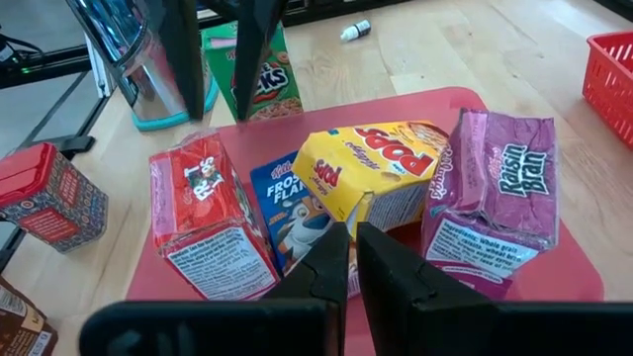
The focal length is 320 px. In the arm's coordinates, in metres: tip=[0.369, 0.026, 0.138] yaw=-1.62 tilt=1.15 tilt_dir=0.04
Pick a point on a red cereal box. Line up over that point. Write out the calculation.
Red cereal box: pixel (203, 227)
Going straight down, the gripper lands at: (376, 355)
Gap right in the picture ≈ -0.066 m
Gap up in the picture ≈ 0.022 m
Picture right, in the arm's axes = (cos(yaw), sin(yaw)) = (cos(-1.62), sin(-1.62)) = (-0.049, -0.999)
Picture up, in the arm's axes = (-sin(yaw), cos(yaw)) = (0.999, -0.049)
Move = gap right · picture right + gap up · picture up = -0.066 · (-0.049, -0.999) + 0.022 · (0.999, -0.049) = (0.025, 0.065) m
Target = tip + move = (0.369, 0.026) + (0.025, 0.065) = (0.394, 0.091) m
Distance to move = √(0.025² + 0.065²) = 0.070 m
Lined up to begin with (within 0.02 m)? 0.070 ≥ 0.02, so no
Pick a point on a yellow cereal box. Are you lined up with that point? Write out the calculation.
Yellow cereal box: pixel (361, 178)
Going straight down, the gripper lands at: (376, 355)
Gap right in the picture ≈ 0.006 m (measured in the arm's xy plane; from this camera angle, the point appears left of the landing spot)
Gap up in the picture ≈ 0.070 m
Picture right, in the arm's axes = (cos(yaw), sin(yaw)) = (cos(-1.62), sin(-1.62)) = (-0.049, -0.999)
Picture up, in the arm's axes = (-sin(yaw), cos(yaw)) = (0.999, -0.049)
Move = gap right · picture right + gap up · picture up = 0.006 · (-0.049, -0.999) + 0.070 · (0.999, -0.049) = (0.070, -0.009) m
Target = tip + move = (0.369, 0.026) + (0.070, -0.009) = (0.439, 0.017) m
Distance to move = √(0.070² + (-0.009)²) = 0.071 m
Lined up (within 0.02 m)? 0.071 ≥ 0.02, so no
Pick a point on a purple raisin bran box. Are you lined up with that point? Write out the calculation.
Purple raisin bran box: pixel (495, 193)
Going straight down, the gripper lands at: (376, 355)
Gap right in the picture ≈ 0.059 m
Gap up in the picture ≈ 0.024 m
Picture right, in the arm's axes = (cos(yaw), sin(yaw)) = (cos(-1.62), sin(-1.62)) = (-0.049, -0.999)
Picture up, in the arm's axes = (-sin(yaw), cos(yaw)) = (0.999, -0.049)
Move = gap right · picture right + gap up · picture up = 0.059 · (-0.049, -0.999) + 0.024 · (0.999, -0.049) = (0.021, -0.060) m
Target = tip + move = (0.369, 0.026) + (0.021, -0.060) = (0.390, -0.034) m
Distance to move = √(0.021² + (-0.060)²) = 0.064 m
Lined up (within 0.02 m)? 0.064 ≥ 0.02, so no
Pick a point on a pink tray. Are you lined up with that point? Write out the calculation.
Pink tray: pixel (584, 282)
Going straight down, the gripper lands at: (376, 355)
Gap right in the picture ≈ 0.139 m
Gap up in the picture ≈ 0.035 m
Picture right, in the arm's axes = (cos(yaw), sin(yaw)) = (cos(-1.62), sin(-1.62)) = (-0.049, -0.999)
Picture up, in the arm's axes = (-sin(yaw), cos(yaw)) = (0.999, -0.049)
Move = gap right · picture right + gap up · picture up = 0.139 · (-0.049, -0.999) + 0.035 · (0.999, -0.049) = (0.028, -0.141) m
Target = tip + move = (0.369, 0.026) + (0.028, -0.141) = (0.397, -0.115) m
Distance to move = √(0.028² + (-0.141)²) = 0.144 m
Lined up (within 0.02 m)? 0.144 ≥ 0.02, so no
